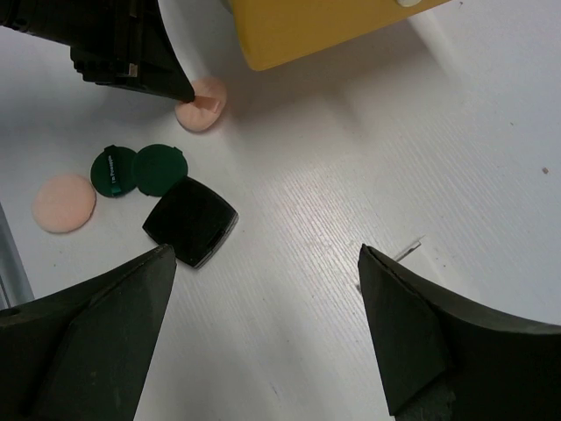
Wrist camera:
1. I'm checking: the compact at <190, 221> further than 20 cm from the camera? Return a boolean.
True
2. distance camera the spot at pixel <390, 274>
Roughly 11.0 cm
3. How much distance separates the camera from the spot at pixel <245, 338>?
Roughly 29.7 cm
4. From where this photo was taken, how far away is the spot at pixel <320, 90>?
Roughly 35.7 cm
